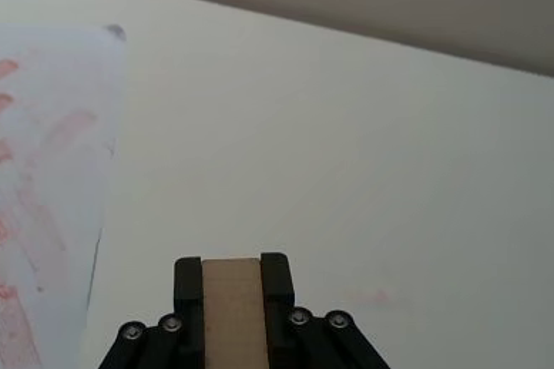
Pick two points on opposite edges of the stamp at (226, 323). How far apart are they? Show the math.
Real size ≈ 1.6 cm
Opposite edges: (205, 324), (264, 322)
Apparent size = √((264 - 205)² + (324 - 322)²) = 59 px
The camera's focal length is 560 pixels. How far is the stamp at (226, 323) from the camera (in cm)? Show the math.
Distance = focal length · real size / apparent size = 560 · 1.6 / 59 = 15.2 cm
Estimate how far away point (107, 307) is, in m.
0.215
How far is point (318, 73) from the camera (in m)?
0.319
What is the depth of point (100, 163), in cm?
25.9
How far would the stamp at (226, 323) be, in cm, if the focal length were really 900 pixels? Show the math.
Distance = focal length · real size / apparent size = 900 · 1.6 / 59 = 24.4 cm
